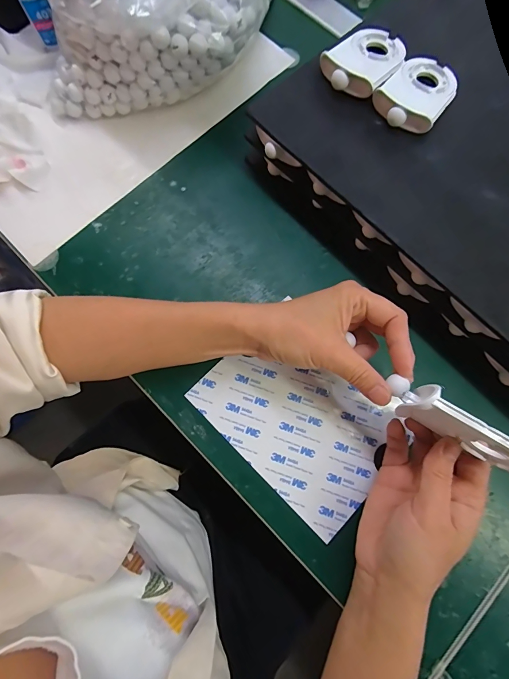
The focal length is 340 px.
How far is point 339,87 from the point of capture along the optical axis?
31.3 cm

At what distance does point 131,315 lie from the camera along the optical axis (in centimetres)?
26.7

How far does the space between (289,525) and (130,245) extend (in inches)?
11.96

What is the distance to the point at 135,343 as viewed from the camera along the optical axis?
26.6cm

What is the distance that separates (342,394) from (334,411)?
0.056 feet

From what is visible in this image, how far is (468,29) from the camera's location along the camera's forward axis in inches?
13.53

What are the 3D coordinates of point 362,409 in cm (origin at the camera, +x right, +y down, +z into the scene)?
(9.8, 6.4, 31.0)

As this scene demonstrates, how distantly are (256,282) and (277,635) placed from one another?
449 mm

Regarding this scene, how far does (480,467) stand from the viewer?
0.244 meters

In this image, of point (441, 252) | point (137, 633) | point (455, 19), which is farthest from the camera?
point (455, 19)

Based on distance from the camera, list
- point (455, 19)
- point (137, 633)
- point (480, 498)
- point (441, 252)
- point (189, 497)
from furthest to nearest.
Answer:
point (189, 497)
point (455, 19)
point (441, 252)
point (480, 498)
point (137, 633)

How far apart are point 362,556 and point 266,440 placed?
0.362 ft

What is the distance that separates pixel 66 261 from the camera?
339 millimetres

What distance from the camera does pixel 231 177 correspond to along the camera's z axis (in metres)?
0.369

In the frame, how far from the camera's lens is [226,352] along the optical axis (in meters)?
0.271

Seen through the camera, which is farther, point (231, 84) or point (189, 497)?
point (189, 497)

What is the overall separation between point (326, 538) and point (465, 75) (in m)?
0.443

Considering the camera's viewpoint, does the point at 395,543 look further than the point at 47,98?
No

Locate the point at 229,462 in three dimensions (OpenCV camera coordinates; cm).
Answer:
(-2.2, 10.7, 29.6)

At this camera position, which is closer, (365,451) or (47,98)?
(365,451)

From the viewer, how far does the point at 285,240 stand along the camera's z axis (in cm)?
35.4

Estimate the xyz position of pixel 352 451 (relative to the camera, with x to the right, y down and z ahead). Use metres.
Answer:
(0.087, 0.099, 0.301)

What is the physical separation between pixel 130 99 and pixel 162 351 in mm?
287
